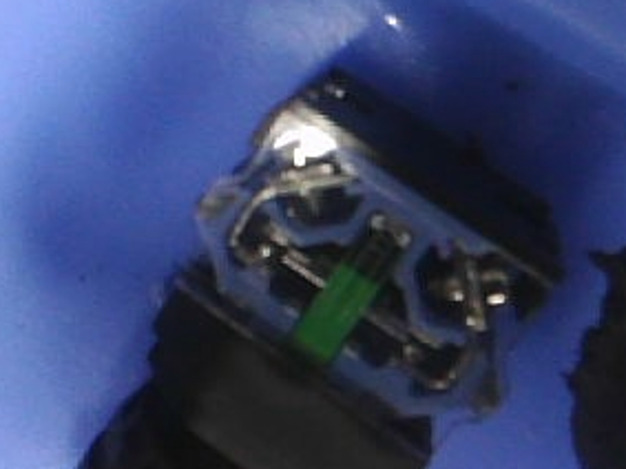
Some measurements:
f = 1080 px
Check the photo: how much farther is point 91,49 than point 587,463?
28 mm

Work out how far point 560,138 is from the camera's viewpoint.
137 mm

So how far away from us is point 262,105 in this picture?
143 mm

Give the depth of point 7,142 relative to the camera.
153 mm

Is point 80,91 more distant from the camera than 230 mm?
nope

